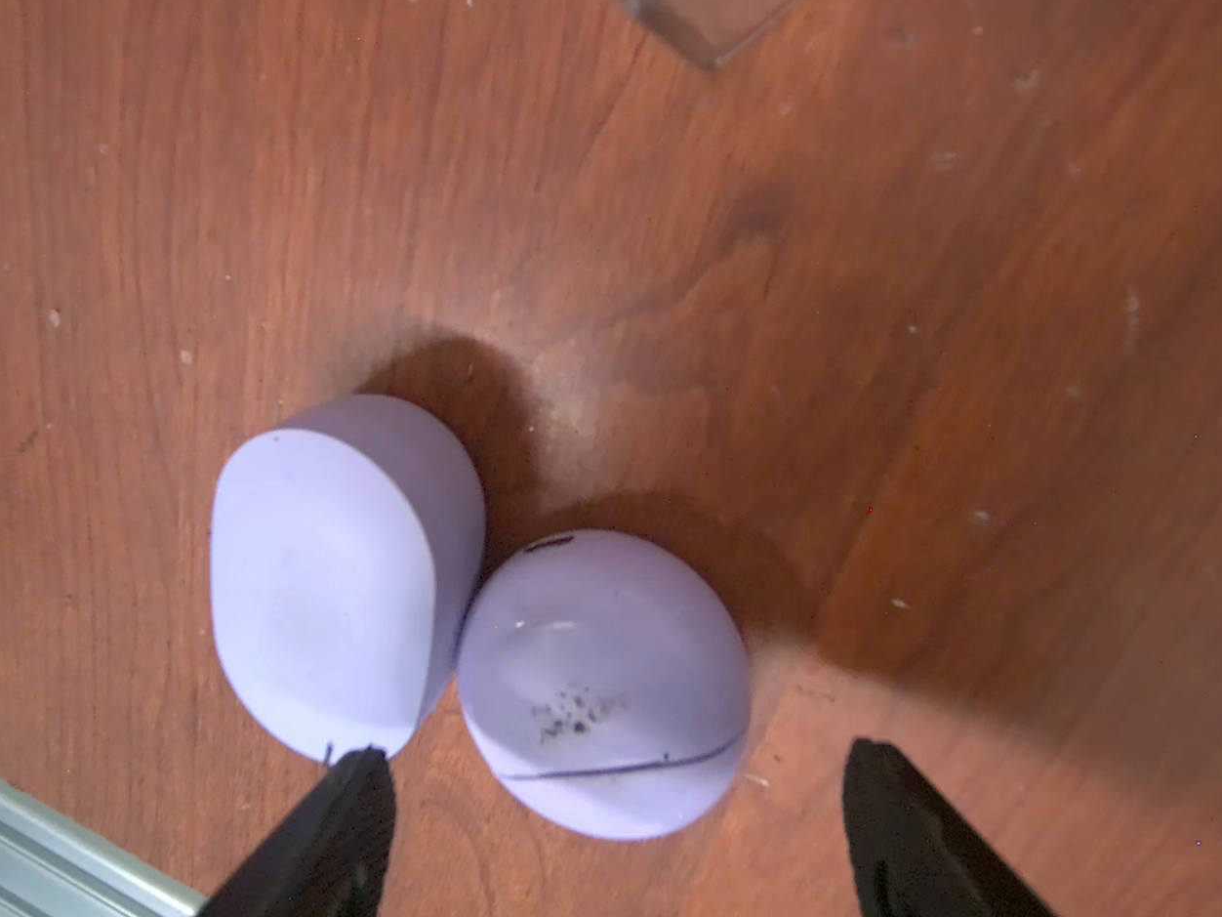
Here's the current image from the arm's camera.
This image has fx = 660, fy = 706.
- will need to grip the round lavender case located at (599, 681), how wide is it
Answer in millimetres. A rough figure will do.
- 46mm
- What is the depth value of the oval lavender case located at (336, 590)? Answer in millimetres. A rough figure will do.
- 98mm
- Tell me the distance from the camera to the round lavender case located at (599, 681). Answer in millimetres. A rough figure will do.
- 95mm
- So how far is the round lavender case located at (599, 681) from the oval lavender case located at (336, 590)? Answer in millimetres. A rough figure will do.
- 41mm
